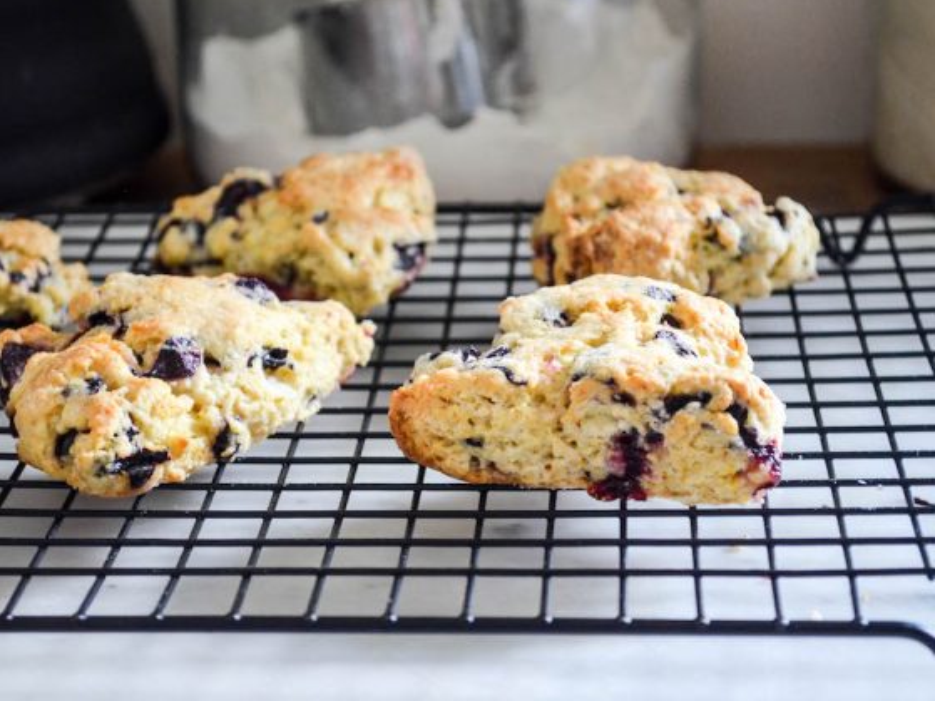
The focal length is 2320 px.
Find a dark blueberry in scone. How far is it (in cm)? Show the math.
Position in the image: (629, 467)
Endpoints: (609, 501), (638, 434)
Size in pixels = √((638 - 609)² + (501 - 434)²) = 73 px
Actual size ≈ 1.6 cm
Distance = focal length · actual size / size in pixels = 2320 · 1.6 / 73 = 50.8 cm
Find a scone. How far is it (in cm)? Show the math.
Position in the image: (599, 399)
Endpoints: (392, 399), (780, 402)
Size in pixels = √((780 - 392)² + (402 - 399)²) = 388 px
Actual size ≈ 8.5 cm
Distance = focal length · actual size / size in pixels = 2320 · 8.5 / 388 = 50.8 cm
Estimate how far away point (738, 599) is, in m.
0.494
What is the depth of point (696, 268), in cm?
59.0
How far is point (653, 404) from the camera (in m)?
0.501
